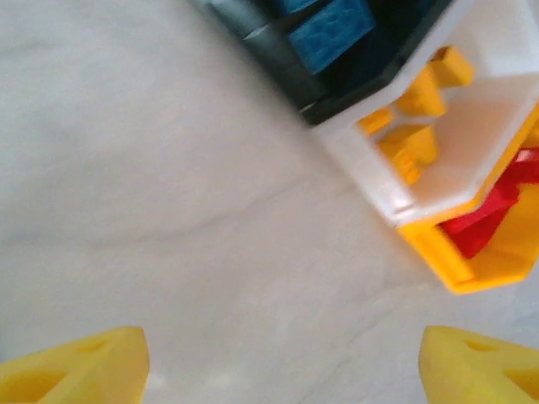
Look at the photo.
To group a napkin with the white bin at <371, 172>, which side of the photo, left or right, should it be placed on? right
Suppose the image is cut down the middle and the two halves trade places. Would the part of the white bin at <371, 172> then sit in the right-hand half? no
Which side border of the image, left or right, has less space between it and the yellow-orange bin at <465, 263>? right
